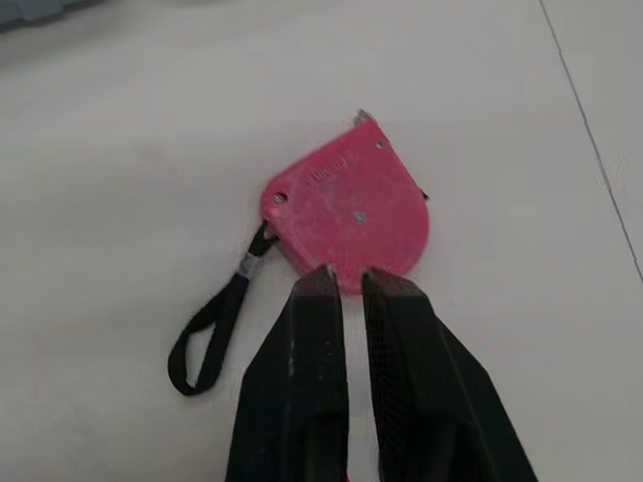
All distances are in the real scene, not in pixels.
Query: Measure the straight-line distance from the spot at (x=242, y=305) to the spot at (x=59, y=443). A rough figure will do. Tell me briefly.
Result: It's about 7 centimetres.
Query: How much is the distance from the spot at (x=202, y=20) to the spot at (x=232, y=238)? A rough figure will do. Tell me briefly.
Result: I get 9 centimetres.
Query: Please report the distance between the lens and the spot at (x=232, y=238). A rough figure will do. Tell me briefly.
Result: About 15 centimetres from the camera.
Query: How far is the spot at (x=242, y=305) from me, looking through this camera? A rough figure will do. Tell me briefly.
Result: 15 centimetres from the camera.
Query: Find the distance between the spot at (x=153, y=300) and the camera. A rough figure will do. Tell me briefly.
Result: About 14 centimetres.
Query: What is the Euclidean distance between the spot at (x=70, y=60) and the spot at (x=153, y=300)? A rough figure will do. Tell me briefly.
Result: It comes to 9 centimetres.
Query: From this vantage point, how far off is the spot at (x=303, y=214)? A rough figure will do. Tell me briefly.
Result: I'd say 15 centimetres.
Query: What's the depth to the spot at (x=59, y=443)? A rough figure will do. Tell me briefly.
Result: 13 centimetres or so.
